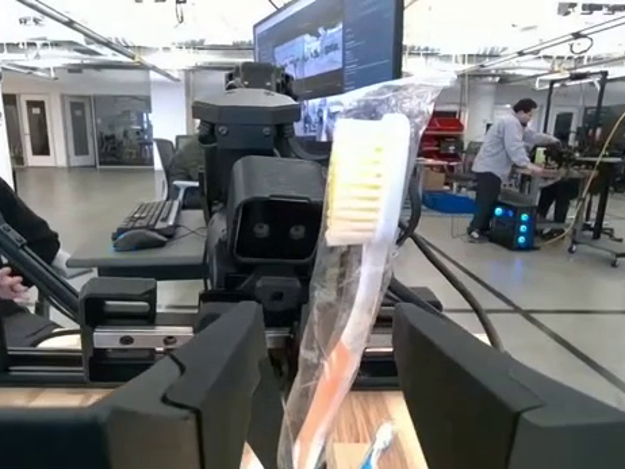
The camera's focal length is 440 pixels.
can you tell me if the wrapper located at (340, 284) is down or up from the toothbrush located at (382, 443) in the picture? up
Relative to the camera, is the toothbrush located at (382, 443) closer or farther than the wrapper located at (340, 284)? farther
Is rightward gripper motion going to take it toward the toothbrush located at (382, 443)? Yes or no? yes
